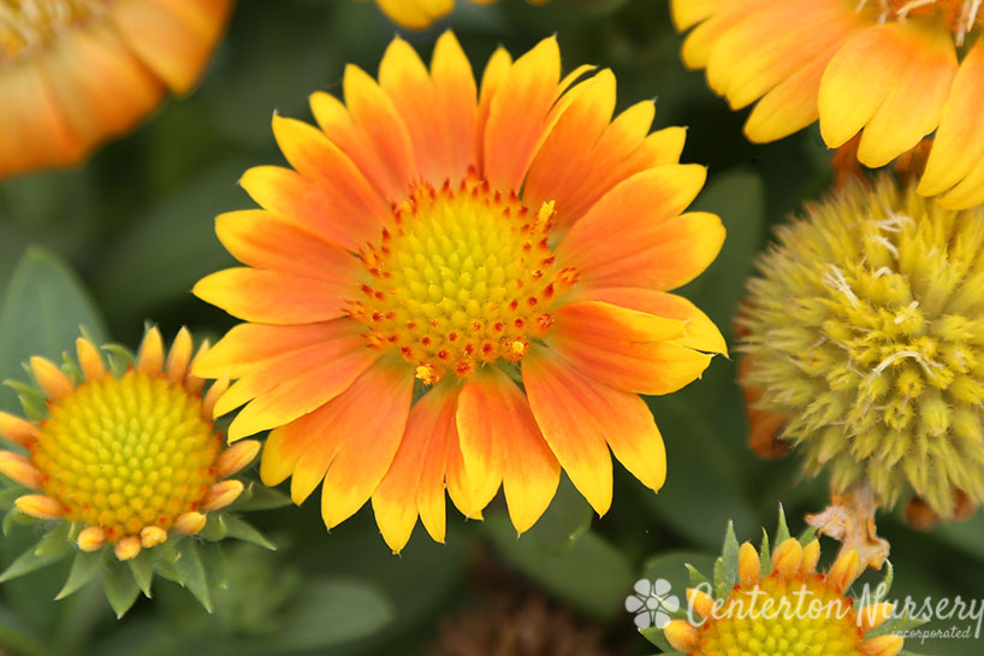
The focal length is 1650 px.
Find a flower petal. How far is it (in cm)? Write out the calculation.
Location: (569, 425)
Endpoints: (533, 348), (606, 510)
Apparent size = sqrt((606 - 533)**2 + (510 - 348)**2) = 178 px
Physical size ~ 2.4 cm
Depth = focal length * physical size / apparent size = 1650 * 2.4 / 178 = 22.2 cm
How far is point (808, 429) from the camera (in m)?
0.226
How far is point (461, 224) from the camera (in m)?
0.238
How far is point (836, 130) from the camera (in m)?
0.223
